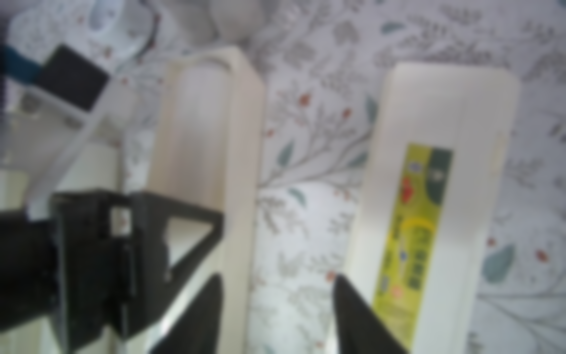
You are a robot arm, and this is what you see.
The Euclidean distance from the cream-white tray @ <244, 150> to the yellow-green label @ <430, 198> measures 6.3 inches.
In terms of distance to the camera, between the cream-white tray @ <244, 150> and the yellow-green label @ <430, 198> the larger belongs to the cream-white tray.
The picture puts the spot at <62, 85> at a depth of 4.7 inches.
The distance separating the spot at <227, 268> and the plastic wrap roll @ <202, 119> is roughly 5.1 inches.
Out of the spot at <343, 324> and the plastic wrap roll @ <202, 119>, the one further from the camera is the plastic wrap roll @ <202, 119>.
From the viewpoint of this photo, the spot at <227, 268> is 7.3 inches away.
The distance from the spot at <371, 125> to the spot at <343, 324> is 6.6 inches.
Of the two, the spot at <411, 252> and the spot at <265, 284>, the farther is the spot at <265, 284>.
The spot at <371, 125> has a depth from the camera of 7.9 inches.
